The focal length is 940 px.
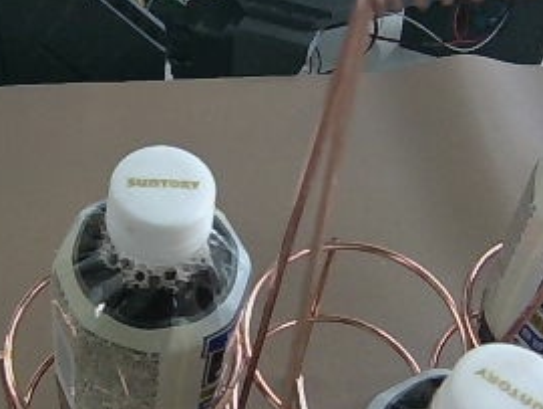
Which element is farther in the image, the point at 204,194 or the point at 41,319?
the point at 41,319

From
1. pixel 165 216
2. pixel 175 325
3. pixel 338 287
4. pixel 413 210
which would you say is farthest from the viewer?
pixel 413 210

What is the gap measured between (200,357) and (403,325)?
22.7cm

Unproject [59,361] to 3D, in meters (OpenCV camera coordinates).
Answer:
(-0.072, 0.053, 0.313)

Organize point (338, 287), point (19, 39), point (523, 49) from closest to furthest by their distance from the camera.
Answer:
point (338, 287), point (19, 39), point (523, 49)

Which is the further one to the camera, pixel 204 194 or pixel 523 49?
pixel 523 49

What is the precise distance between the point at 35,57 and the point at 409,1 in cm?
46.7

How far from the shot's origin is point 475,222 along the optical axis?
543 mm

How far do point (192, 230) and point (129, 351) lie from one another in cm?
4.5

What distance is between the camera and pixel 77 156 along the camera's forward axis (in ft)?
1.76

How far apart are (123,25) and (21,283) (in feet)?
0.62

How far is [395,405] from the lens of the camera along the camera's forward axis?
262mm

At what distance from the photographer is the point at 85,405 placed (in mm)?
313

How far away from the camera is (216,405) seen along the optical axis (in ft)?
1.07

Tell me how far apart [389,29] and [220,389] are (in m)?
0.51

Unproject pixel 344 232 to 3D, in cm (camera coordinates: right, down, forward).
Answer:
(4.1, 1.6, 52.6)

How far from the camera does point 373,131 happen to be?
0.58m

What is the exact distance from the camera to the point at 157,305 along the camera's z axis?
0.892 ft

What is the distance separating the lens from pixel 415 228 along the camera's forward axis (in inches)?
21.02

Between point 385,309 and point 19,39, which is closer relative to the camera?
point 385,309

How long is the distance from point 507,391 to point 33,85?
1.352 ft

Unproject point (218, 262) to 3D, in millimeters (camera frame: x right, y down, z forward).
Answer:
(-16, 18, 283)

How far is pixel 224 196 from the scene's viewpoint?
53.2 cm
